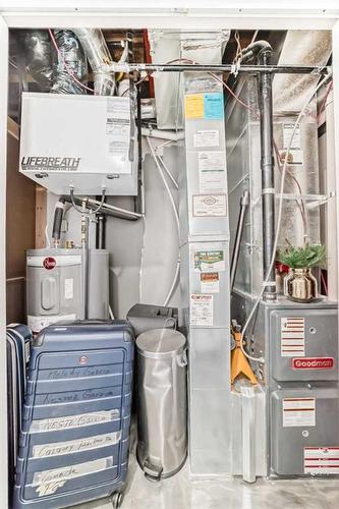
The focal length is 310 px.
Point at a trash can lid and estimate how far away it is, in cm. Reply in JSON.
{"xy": [161, 343], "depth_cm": 149.6}
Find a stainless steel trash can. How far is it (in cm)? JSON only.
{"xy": [162, 402], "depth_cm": 140.4}
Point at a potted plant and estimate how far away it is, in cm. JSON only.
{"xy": [301, 271], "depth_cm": 145.1}
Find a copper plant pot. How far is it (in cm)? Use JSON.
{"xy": [300, 285], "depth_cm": 143.7}
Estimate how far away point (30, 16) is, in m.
1.024
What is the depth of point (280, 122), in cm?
162.0
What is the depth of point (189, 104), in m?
1.505
